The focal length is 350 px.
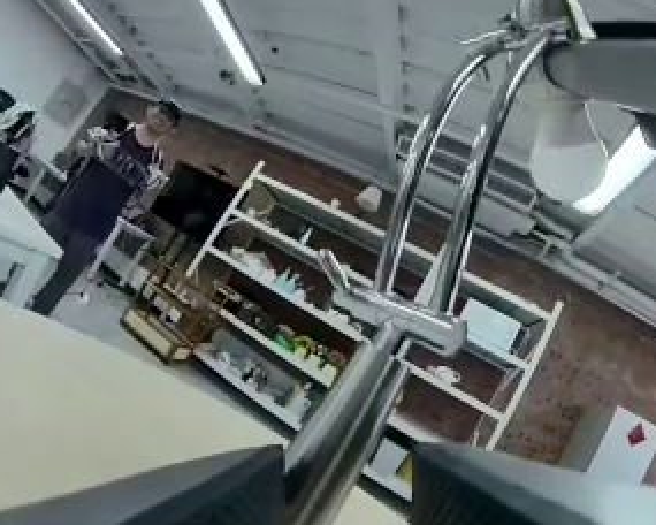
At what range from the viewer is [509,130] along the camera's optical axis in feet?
7.85

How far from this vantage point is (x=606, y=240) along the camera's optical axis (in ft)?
8.93

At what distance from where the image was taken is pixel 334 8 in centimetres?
229.1

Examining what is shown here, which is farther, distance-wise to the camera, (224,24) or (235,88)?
(235,88)

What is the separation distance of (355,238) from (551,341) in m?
2.16

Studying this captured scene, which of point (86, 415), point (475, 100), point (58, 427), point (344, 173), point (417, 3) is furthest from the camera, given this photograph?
point (344, 173)

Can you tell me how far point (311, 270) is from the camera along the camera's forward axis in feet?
11.60

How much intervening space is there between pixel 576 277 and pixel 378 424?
359.7 cm

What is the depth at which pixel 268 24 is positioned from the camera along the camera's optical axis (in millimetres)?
2843

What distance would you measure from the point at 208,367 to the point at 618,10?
386.8 centimetres

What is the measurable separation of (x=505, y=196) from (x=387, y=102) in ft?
4.10

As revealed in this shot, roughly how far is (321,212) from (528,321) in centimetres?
213.4

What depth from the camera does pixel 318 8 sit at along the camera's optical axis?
2.37 meters

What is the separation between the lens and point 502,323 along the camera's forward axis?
2.48 m

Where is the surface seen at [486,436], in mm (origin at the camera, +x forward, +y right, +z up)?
(2751, 1433, -1577)

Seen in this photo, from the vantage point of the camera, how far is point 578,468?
212.5 cm

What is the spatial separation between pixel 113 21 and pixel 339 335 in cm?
499.3

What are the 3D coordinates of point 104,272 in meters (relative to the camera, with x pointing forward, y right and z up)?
(3.974, -2.796, -0.108)

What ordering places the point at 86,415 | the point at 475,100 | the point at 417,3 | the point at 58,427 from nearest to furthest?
the point at 58,427, the point at 86,415, the point at 417,3, the point at 475,100

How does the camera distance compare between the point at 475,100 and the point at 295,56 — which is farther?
the point at 295,56

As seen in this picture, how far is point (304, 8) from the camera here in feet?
7.99

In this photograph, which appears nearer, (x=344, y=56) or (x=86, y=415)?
(x=86, y=415)

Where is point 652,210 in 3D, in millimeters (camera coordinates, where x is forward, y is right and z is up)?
(2045, 2471, 430)
